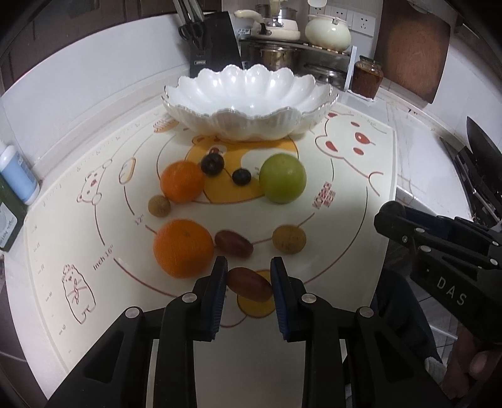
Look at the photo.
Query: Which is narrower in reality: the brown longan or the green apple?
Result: The brown longan
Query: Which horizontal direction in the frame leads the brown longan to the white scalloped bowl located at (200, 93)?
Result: Left
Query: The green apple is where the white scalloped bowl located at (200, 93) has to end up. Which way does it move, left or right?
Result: Right
